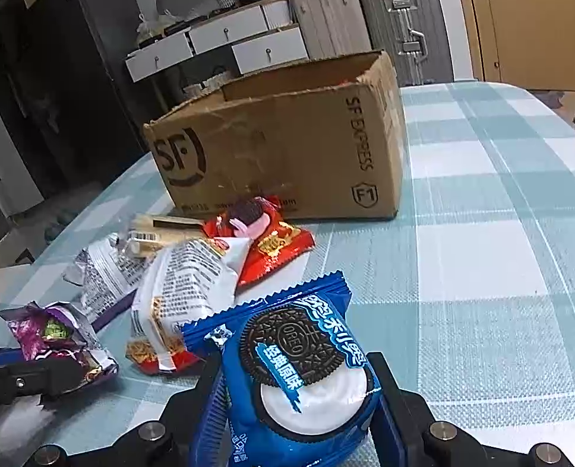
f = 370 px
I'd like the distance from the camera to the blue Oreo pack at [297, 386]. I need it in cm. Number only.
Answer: 9.0
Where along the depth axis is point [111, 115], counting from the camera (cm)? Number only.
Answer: 194.1
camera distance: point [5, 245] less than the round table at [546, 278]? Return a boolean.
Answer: false
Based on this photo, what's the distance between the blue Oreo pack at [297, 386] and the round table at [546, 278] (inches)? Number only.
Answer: 6.5
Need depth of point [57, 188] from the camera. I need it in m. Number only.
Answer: 2.490
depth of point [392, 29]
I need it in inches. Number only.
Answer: 55.1
